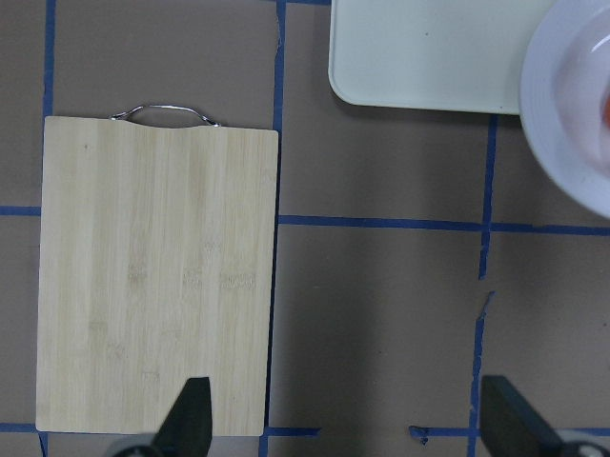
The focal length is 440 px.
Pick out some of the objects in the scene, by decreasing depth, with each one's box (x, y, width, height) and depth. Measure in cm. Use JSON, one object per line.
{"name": "white plastic tray", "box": [329, 0, 226, 114], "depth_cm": 48.3}
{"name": "wooden cutting board", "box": [36, 117, 242, 318], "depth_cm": 46.7}

